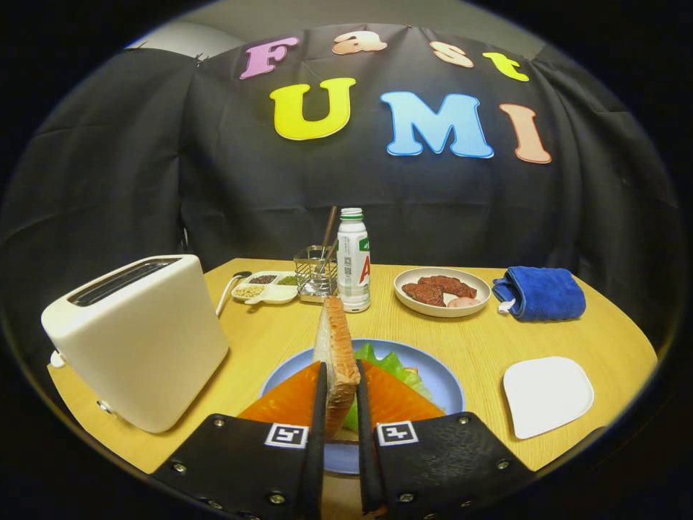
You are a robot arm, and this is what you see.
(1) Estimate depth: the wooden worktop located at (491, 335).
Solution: The camera is 30.8 centimeters from the wooden worktop located at (491, 335).
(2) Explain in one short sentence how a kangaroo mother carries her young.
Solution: She carries her joey in a pouch on her belly.
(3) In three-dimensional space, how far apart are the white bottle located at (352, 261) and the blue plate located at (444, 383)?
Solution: Around 26.2 centimeters.
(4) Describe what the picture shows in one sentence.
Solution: A gripper holds a slice of bread over a blue plate with lettuce on a wooden table, with a toaster, a bottle, a dish of meat and a blue cloth around it, in front of a black curtain with colourful letters.
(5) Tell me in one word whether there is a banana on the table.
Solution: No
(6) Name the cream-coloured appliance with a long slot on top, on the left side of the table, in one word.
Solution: Toaster
